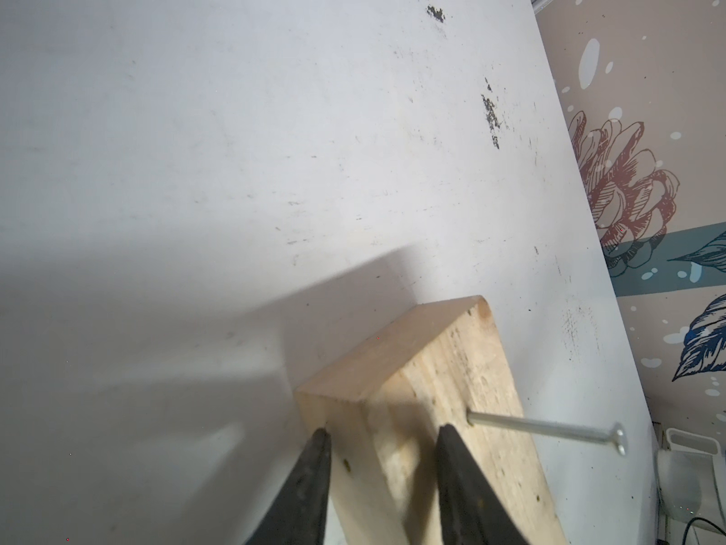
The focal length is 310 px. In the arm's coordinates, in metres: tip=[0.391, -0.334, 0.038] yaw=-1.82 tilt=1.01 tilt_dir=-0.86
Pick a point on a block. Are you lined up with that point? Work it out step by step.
Block: pixel (418, 402)
Going straight down, the gripper lands at: (381, 439)
Offset right in the image ≈ 0.003 m
Offset up in the image ≈ 0.011 m
Image right, in the arm's axes = (cos(yaw), sin(yaw)) = (cos(-1.82), sin(-1.82)) = (-0.247, -0.969)
Image up, in the arm's axes = (-sin(yaw), cos(yaw)) = (0.969, -0.247)
Move = offset right × image right + offset up × image up = 0.003 × (-0.247, -0.969) + 0.011 × (0.969, -0.247) = (0.010, -0.006) m
Goal = tip + move = (0.391, -0.334) + (0.010, -0.006) = (0.401, -0.340) m
Distance to move = √(0.010² + (-0.006)²) = 0.012 m
Lined up (within 0.02 m)? 0.012 < 0.02, so yes
